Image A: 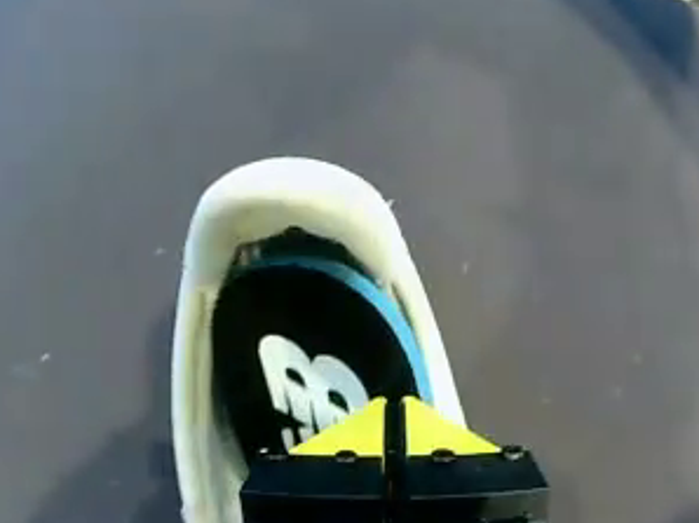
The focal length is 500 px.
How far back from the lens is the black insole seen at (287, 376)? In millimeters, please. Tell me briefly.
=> The depth is 121 mm.
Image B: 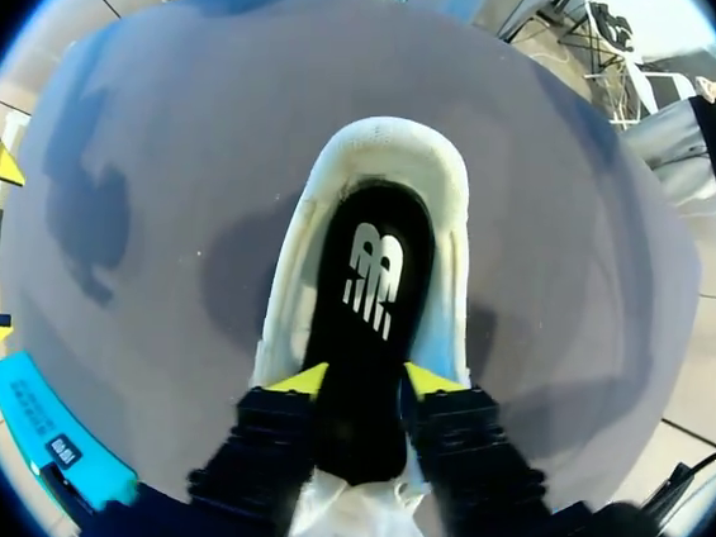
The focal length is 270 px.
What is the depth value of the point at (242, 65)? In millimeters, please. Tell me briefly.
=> Estimated at 173 mm.
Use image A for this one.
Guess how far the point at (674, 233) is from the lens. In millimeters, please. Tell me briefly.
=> Estimated at 240 mm.
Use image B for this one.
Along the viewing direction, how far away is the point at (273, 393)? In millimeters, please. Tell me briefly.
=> That's 86 mm.
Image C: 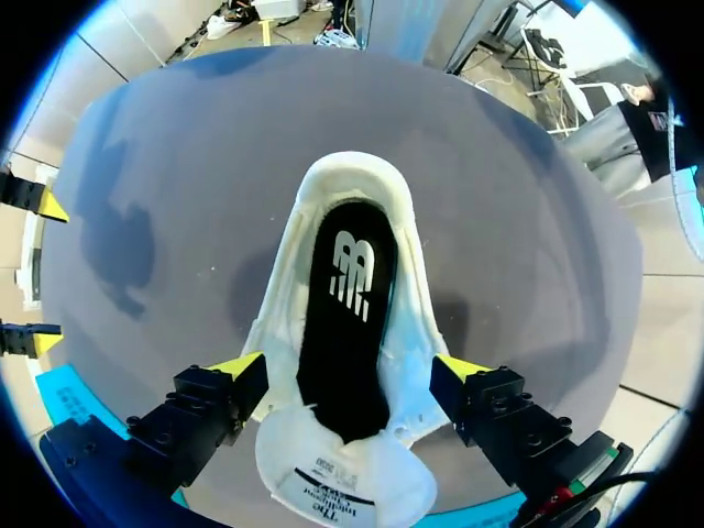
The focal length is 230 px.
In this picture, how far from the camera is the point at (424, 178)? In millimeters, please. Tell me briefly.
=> I'd estimate 202 mm.
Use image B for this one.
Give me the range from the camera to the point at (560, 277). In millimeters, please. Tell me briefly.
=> Estimated at 189 mm.
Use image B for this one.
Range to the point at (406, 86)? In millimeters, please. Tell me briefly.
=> Estimated at 179 mm.
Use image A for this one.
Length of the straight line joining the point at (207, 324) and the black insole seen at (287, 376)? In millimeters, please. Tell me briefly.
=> About 24 mm, straight-line.
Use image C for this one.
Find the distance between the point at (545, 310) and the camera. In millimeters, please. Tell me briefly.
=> 207 mm.
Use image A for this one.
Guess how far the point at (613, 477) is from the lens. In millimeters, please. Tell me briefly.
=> 207 mm, roughly.
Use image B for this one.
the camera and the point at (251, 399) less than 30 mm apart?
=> no
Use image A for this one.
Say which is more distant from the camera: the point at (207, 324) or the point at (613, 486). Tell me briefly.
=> Probably the point at (613, 486).
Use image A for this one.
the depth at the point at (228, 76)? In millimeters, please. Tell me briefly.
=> I'd say 233 mm.
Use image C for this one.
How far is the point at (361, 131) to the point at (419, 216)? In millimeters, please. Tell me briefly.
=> Straight line: 102 mm.
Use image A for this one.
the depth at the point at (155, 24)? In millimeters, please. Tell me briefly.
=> About 237 mm.
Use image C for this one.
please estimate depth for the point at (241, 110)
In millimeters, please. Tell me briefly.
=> Maybe 196 mm.
